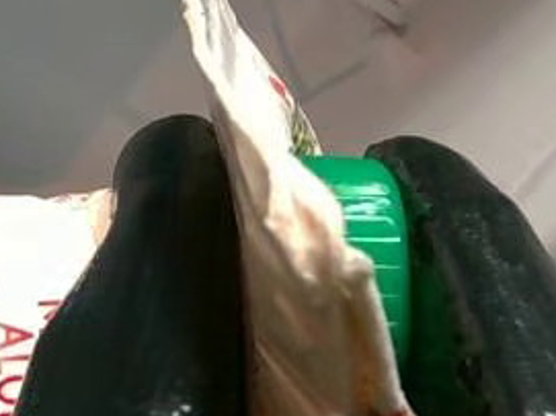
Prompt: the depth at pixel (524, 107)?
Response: about 22.1 centimeters

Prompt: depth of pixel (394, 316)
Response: about 7.4 centimeters

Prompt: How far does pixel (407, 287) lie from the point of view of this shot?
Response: about 7.5 centimeters

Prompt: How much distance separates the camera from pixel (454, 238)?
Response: about 7.1 centimeters

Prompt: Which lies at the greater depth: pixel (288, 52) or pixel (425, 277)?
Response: pixel (288, 52)

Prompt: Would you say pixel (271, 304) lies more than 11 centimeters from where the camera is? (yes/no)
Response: no

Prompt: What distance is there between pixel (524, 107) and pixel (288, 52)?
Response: about 14.4 centimeters

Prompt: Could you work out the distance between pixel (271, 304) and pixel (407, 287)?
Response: about 1.5 centimeters

